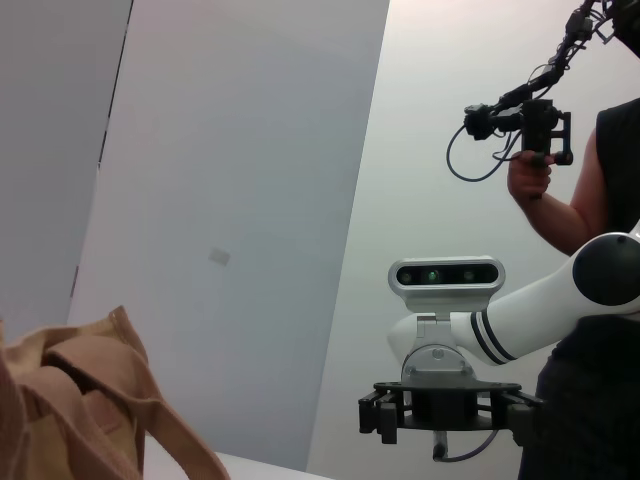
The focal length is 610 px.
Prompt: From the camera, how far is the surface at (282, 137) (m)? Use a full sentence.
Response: The z-distance from the camera to the surface at (282, 137) is 0.934 meters.

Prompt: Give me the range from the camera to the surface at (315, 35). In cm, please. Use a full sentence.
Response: The camera sees the surface at (315, 35) at a depth of 93.7 centimeters.

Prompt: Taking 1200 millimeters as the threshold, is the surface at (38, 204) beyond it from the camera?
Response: no

